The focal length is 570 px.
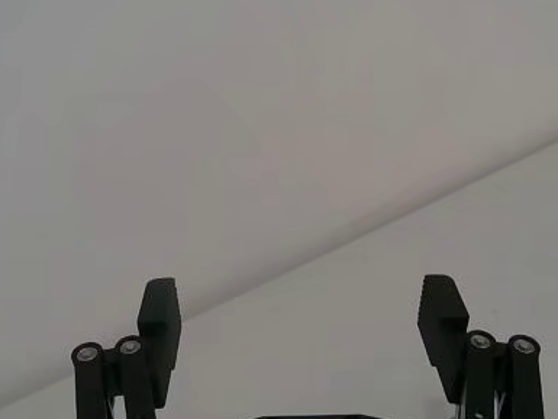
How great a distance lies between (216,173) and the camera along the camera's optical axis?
354 mm

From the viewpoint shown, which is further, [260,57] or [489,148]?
[489,148]

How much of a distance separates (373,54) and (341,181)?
3.44 inches

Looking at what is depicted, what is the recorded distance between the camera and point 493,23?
16.80 inches

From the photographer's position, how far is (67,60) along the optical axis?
0.290 m

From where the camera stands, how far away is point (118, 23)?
29.5 centimetres

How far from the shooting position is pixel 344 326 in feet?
1.065

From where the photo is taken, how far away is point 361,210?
0.420m

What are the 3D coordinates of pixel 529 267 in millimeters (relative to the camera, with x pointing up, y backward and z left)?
(-35, -345, -153)

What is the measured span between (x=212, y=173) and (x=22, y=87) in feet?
0.383

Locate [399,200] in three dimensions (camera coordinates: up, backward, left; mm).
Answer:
(6, -436, -92)

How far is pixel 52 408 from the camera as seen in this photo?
11.74 inches

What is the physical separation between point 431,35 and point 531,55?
0.399ft

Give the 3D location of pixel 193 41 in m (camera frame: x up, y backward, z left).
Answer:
(0.092, -0.316, 0.047)

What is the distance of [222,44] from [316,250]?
0.164m

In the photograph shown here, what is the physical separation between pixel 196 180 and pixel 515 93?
28.2 centimetres

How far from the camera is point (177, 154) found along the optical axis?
33.8 cm

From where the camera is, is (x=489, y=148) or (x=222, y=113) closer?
(x=222, y=113)

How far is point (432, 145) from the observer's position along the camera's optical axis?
433 mm

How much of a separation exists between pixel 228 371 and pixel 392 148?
201 mm
